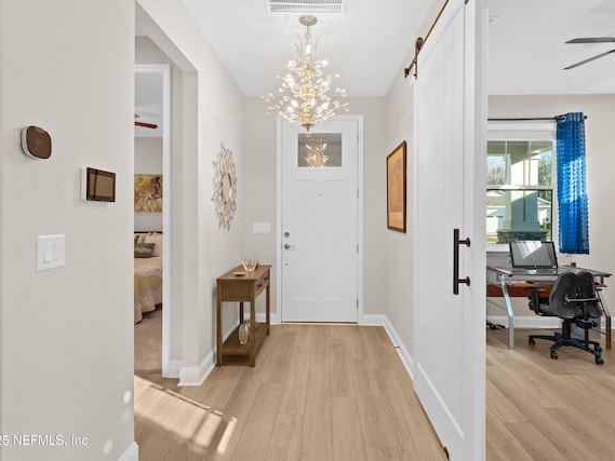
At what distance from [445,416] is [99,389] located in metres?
1.70

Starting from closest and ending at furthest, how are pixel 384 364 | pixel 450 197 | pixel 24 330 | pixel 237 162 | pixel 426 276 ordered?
1. pixel 24 330
2. pixel 450 197
3. pixel 426 276
4. pixel 384 364
5. pixel 237 162

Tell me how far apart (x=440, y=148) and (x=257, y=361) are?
2.37 metres

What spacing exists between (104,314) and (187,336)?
1.33 meters

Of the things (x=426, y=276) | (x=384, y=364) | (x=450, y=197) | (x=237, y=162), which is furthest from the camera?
(x=237, y=162)

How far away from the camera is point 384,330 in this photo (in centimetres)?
421

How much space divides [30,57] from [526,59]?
3980 millimetres

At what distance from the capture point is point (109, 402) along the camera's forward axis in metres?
1.69

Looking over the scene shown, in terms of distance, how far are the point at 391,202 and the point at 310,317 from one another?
1724 mm

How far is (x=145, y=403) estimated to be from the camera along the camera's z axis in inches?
101

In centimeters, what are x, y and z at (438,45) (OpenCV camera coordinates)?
(77, -109, 216)

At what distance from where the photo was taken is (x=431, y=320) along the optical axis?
7.44 ft

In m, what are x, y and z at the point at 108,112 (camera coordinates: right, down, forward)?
(-0.89, -0.53, 1.68)

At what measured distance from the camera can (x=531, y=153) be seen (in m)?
4.51

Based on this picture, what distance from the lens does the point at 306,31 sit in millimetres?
2884

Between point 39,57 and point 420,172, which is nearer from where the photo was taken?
point 39,57

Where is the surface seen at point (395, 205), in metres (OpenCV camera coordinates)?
(0.89, -0.25, 3.75)

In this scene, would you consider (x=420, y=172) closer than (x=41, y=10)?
No

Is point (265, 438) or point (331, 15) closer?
point (265, 438)

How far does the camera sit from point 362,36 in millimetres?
2967

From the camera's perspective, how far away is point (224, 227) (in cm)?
363

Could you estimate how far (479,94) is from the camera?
1.57 meters

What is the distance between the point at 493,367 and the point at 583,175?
265cm
